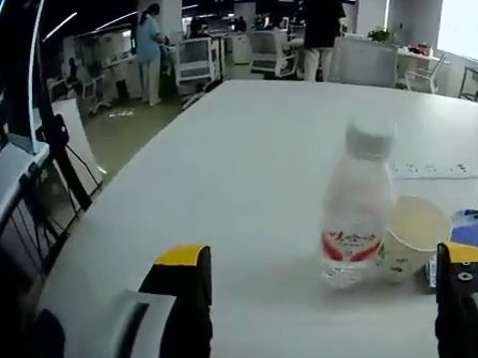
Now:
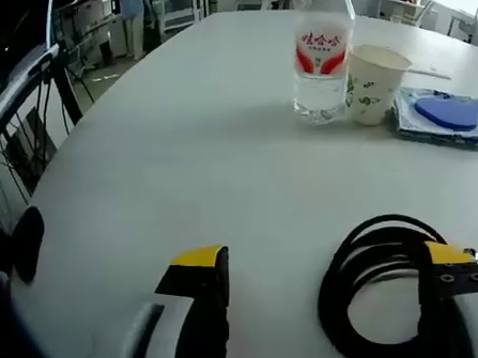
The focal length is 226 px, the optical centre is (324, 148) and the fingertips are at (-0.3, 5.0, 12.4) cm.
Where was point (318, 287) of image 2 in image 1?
out of view
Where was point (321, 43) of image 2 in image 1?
[353, 240]
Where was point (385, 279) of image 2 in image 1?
out of view
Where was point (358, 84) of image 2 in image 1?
[391, 256]
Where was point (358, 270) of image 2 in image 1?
out of view
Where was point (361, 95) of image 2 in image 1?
[393, 265]
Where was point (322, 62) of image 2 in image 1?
[353, 253]
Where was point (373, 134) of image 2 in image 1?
[402, 291]
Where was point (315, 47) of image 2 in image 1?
[347, 243]
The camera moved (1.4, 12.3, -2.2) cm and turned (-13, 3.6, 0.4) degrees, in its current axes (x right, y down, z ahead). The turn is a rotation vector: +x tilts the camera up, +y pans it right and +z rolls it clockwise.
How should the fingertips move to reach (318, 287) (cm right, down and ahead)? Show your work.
Same point in image 1: out of view, so can't triangulate
Estimated depth ≈ 13.1 cm
Right of the camera ≈ -0.4 cm
Down from the camera ≈ 9.3 cm
Offset = (right, down, depth) - fingertips = (-0.4, 9.3, 13.1) - (-0.3, 5.0, 12.4) = (-0.1, 4.3, 0.7) cm
Would closing now pinch that exact spot? no
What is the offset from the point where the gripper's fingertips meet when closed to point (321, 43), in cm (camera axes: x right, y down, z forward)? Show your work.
Same point in image 1: (353, 240)
Lens distortion: too large to triangulate
Estimated depth ≈ 18.6 cm
Right of the camera ≈ -0.3 cm
Down from the camera ≈ -9.4 cm
Offset = (right, down, depth) - fingertips = (-0.3, -9.4, 18.6) - (-0.3, 5.0, 12.4) = (0.0, -14.4, 6.2) cm
Would closing now pinch that exact spot? no
